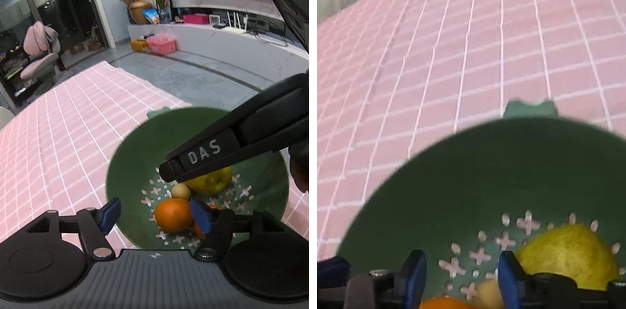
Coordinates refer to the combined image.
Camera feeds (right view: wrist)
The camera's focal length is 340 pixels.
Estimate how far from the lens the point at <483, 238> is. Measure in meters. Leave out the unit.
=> 0.24
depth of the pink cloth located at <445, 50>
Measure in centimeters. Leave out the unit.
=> 44
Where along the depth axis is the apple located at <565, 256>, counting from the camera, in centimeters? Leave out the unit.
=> 16
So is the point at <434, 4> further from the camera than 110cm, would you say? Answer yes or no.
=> No.
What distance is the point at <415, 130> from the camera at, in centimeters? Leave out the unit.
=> 36
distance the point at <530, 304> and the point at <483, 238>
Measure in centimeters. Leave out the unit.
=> 15
